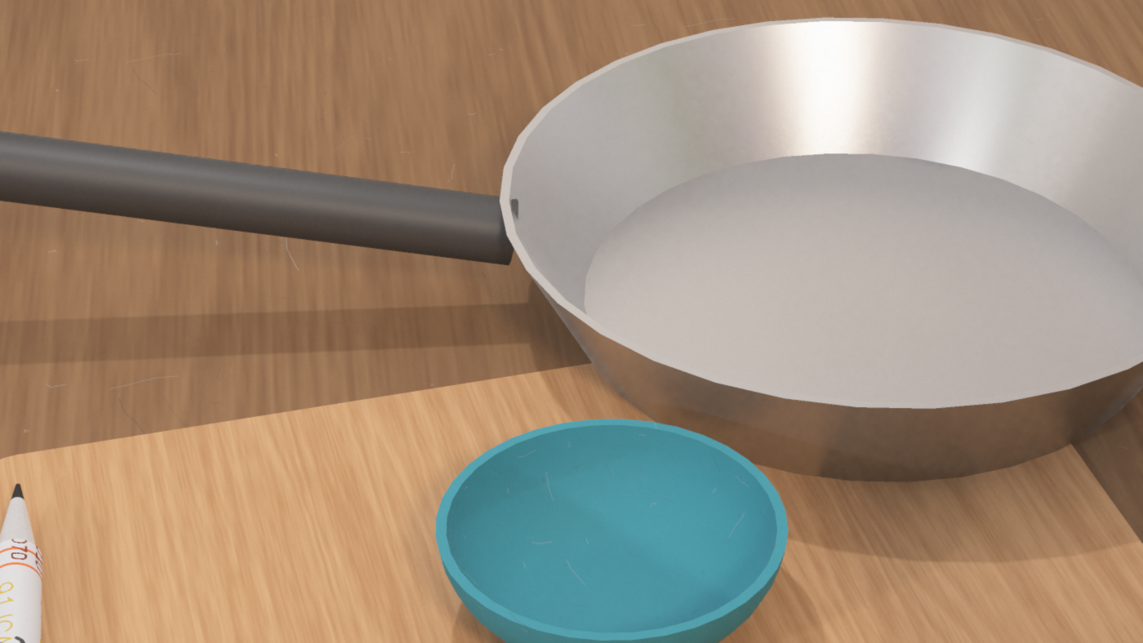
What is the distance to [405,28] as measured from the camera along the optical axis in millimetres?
1018

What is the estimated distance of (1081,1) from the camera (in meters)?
1.03

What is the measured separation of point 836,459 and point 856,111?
0.20 metres

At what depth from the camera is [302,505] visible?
0.76 m

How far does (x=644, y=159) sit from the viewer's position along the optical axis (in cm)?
89.9

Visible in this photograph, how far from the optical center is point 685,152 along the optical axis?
0.91 metres

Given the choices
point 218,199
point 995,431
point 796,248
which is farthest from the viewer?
point 796,248

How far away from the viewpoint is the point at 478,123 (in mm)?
955

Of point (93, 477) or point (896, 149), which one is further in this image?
point (896, 149)

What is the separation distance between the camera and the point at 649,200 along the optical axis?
898mm

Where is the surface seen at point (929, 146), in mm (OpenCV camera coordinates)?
(129, -63, 919)

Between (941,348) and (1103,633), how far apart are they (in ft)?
0.45

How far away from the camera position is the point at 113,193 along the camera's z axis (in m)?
0.80

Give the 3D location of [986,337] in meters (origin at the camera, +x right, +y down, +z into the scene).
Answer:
(0.134, 0.005, 0.827)

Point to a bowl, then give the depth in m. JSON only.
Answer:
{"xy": [611, 535], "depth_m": 0.742}

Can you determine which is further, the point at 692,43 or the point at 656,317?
the point at 692,43

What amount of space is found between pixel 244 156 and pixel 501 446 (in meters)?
0.24

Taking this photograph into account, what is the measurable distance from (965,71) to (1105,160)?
6.3 cm
